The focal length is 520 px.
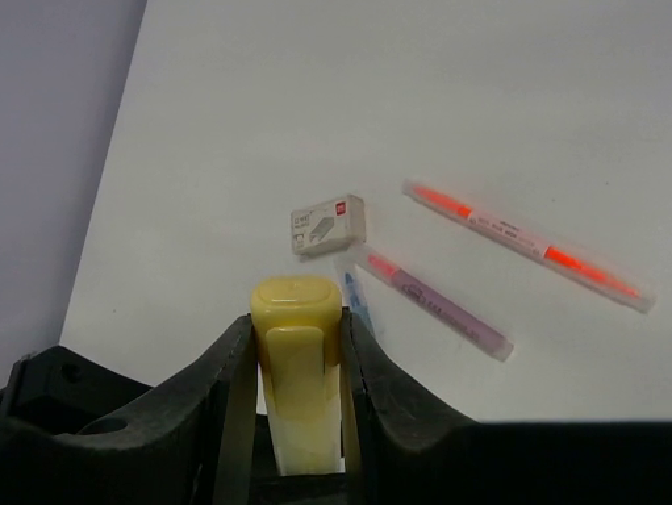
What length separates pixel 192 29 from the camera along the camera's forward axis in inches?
20.85

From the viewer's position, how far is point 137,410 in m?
0.08

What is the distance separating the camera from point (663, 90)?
253mm

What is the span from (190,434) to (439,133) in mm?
286

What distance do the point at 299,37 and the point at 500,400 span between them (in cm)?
31.8

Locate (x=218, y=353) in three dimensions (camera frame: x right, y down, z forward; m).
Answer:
(-0.026, 0.022, 0.113)

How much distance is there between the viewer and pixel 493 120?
30.4 centimetres

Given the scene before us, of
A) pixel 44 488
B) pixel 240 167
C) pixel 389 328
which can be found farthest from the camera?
pixel 240 167

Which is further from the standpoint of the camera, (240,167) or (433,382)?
(240,167)

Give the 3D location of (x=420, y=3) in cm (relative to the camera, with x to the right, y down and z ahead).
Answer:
(5.7, -16.9, 35.5)

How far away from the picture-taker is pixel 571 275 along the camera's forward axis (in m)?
0.26

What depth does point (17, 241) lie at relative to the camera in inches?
21.90

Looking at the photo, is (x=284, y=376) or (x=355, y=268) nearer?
(x=284, y=376)

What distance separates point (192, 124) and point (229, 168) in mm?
84

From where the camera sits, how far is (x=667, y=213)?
0.24 m

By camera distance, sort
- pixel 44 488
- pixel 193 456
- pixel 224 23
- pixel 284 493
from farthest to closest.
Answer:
1. pixel 224 23
2. pixel 284 493
3. pixel 193 456
4. pixel 44 488

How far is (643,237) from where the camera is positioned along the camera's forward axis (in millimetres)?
245

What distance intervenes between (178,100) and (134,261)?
0.17 metres

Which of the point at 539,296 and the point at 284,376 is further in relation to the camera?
the point at 539,296

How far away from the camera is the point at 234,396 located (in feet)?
0.32

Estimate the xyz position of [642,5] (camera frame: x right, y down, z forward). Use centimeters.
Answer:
(15.4, -12.4, 26.7)

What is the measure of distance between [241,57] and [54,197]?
28.4cm

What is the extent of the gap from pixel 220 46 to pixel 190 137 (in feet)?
0.30
